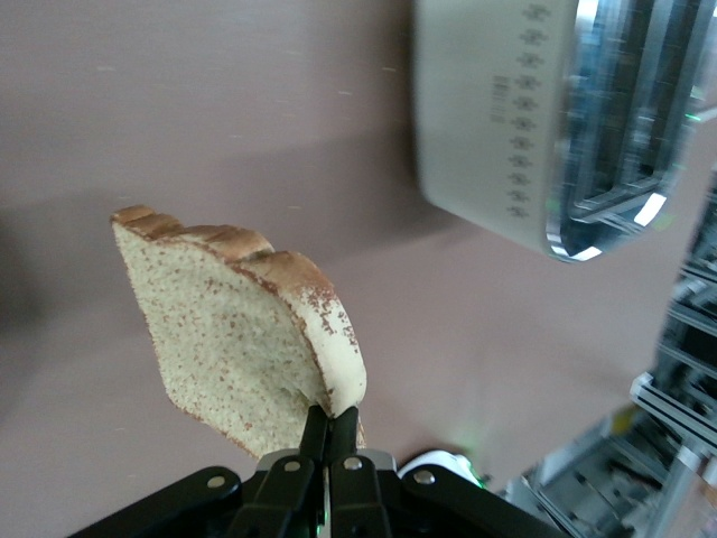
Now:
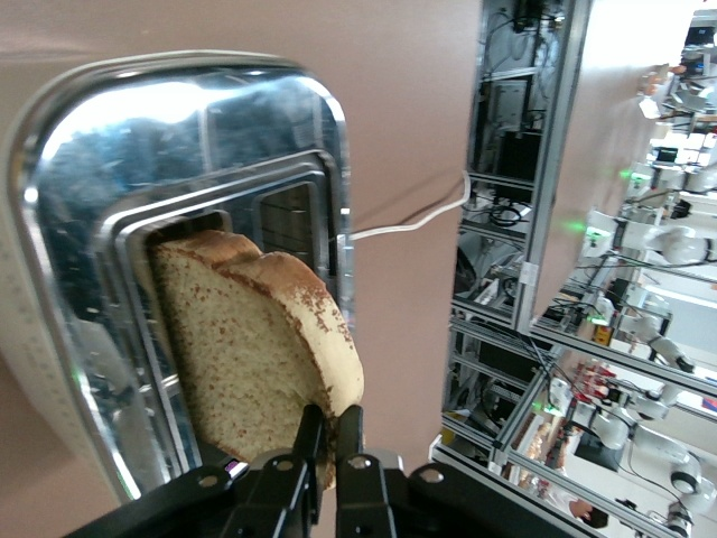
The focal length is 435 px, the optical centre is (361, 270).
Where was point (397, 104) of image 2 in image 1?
out of view
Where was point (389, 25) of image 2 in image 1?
out of view
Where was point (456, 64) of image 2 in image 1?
out of view
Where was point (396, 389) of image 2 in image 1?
[624, 298]
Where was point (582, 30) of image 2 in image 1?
out of view
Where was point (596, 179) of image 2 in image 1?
out of view
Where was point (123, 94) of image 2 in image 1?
out of view
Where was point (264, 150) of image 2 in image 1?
out of view
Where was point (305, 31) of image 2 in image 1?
out of view
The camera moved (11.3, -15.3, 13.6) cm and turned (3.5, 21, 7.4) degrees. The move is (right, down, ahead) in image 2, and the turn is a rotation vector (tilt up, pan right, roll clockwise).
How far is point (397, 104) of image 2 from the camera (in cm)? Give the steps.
In image 1: out of view, so can't triangulate
Depth by eye ≈ 55.0 cm
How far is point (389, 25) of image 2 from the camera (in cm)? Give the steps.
In image 1: out of view, so can't triangulate
Depth by eye ≈ 49.6 cm
